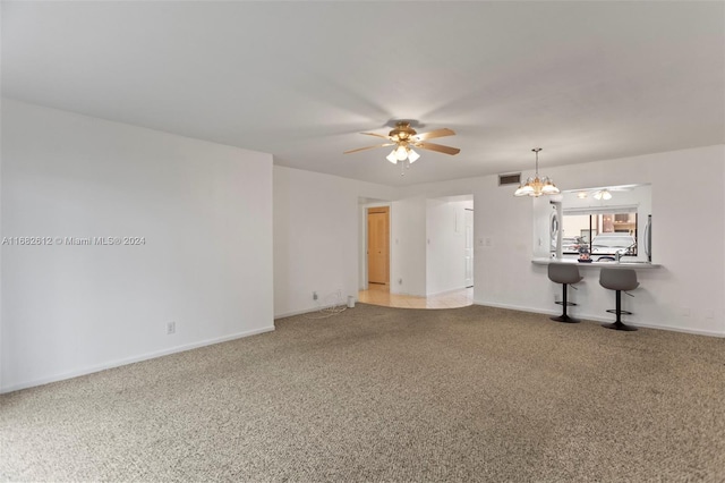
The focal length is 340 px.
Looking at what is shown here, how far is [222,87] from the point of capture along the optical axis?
9.08ft

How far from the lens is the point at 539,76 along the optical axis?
2549mm

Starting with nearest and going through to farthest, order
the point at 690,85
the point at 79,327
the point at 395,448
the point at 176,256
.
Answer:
the point at 395,448 < the point at 690,85 < the point at 79,327 < the point at 176,256

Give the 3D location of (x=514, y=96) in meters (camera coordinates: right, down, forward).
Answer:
(1.29, -1.22, 2.90)

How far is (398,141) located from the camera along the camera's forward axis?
351 cm

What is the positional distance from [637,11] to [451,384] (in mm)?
2854

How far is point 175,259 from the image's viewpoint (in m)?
3.99

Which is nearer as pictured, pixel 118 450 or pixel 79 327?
pixel 118 450

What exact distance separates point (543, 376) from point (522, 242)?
343 centimetres

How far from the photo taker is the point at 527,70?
247 centimetres

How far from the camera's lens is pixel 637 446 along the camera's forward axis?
214cm

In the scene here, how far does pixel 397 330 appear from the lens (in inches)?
193

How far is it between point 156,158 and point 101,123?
569 mm

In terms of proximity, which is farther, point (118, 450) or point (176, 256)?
point (176, 256)

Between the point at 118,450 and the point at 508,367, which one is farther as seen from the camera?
the point at 508,367

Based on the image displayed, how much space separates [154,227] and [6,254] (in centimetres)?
118

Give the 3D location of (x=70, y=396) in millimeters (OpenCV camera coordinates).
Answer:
(-2446, 1297, 2879)

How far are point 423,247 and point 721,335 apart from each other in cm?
470

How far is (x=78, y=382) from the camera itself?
3.15 metres

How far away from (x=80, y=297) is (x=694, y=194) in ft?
24.7

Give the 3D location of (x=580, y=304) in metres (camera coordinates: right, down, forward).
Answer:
(3.59, 1.03, 5.65)

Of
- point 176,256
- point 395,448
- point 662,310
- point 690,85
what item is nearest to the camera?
point 395,448

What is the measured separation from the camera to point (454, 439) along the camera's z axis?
7.25ft
